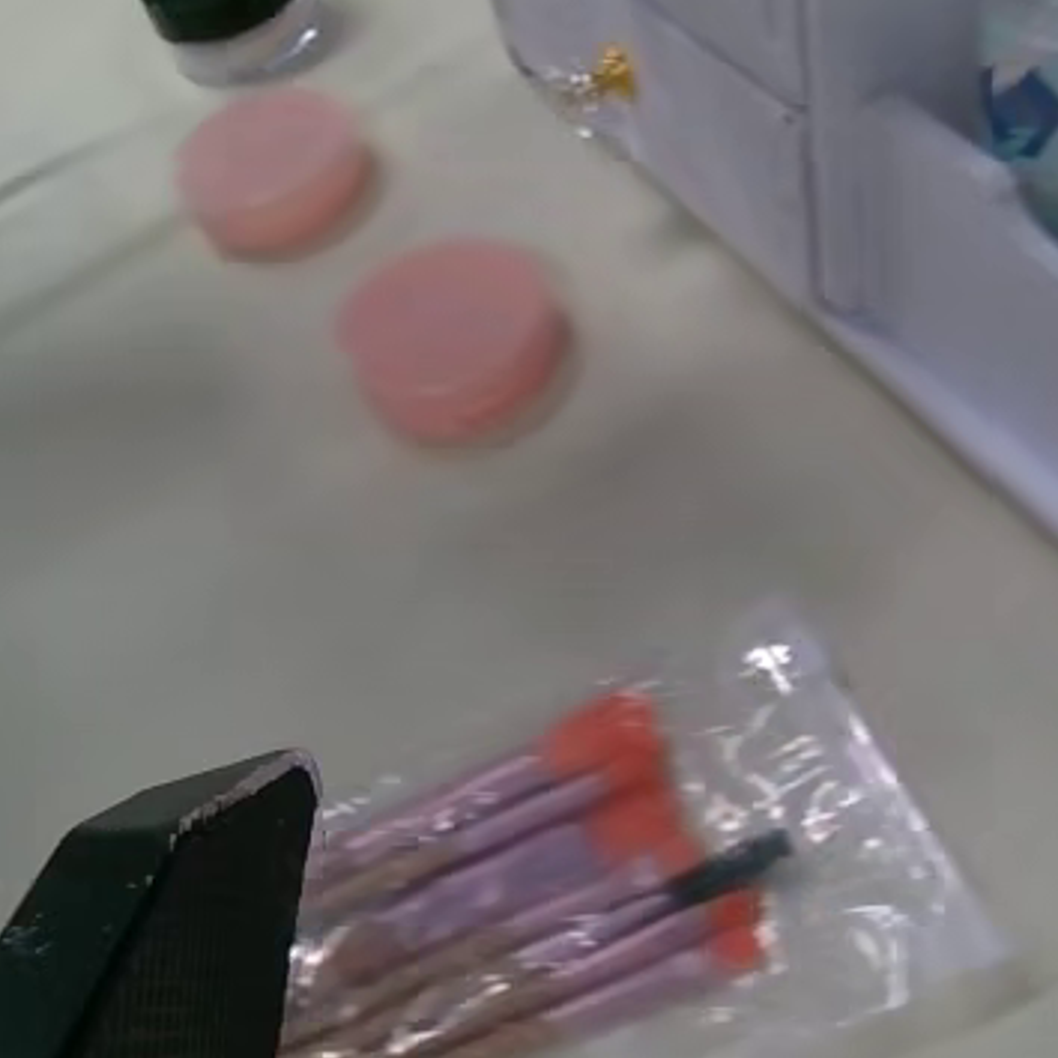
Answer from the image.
### Panning which way, left or right, would carry the drawer seen at (760, 28) out of view before it ever reaches the centre?
left

### Suppose the drawer seen at (760, 28) gets bumped leftward in the photo. Does that move it toward the centre?
yes

